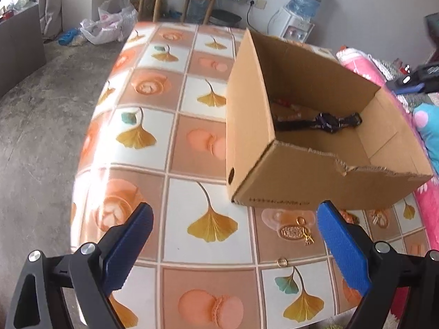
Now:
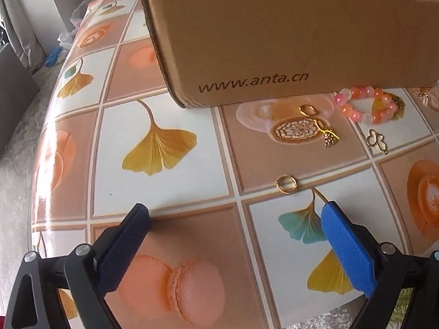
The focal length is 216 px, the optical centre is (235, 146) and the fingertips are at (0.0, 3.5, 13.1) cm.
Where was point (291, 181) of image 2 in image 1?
[284, 261]
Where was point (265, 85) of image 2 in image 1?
[284, 204]
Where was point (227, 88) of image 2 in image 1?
[264, 202]
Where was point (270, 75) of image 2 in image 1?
[289, 200]
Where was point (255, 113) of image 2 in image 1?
[272, 217]
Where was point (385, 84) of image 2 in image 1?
[351, 208]
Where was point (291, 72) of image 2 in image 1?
[301, 201]
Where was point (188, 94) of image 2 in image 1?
[241, 200]
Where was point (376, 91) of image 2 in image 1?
[344, 213]
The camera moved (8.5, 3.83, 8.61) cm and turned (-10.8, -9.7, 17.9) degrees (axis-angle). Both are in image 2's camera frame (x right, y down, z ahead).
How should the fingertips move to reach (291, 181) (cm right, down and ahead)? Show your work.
In image 1: (284, 261)
Lens distortion: too large to triangulate
Depth ≈ 12.5 cm
Right of the camera ≈ 3.4 cm
Down from the camera ≈ 2.1 cm
Offset = (right, down, depth) - fingertips = (3.4, 2.1, 12.5) - (0.0, 3.5, 13.1) = (3.4, -1.4, -0.6) cm
If I closed now, would that point be between the fingertips? maybe
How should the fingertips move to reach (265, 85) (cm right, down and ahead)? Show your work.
In image 1: (284, 204)
Lens distortion: small
Without the rotation = (284, 204) rotated by (10.8, 9.7, -17.9) degrees = (332, 141)
Parallax in x = 332 - 265 = 67 px
Pixels from centre = 332 - 235 = 97 px
Depth = (focal length · move right - pixels from centre · move ahead) / parallax = (216 · 8.5 - 97 · 8.61) / 67 = (1836 - 835.17) / 67 = 1000.83 / 67 = 14.9 cm
Right of the camera = (x - centre x) · depth / focal length = (265 - 235) · 14.9 / 216 = 2.1 cm
Down from the camera = (y - centre y) · depth / focal length = (85 - 146) · 14.9 / 216 = -4.2 cm
Offset = (right, down, depth) - fingertips = (2.1, -4.2, 14.9) - (0.0, 3.5, 13.1) = (2.1, -7.7, 1.8) cm
If I closed now, would that point be between the fingertips? no
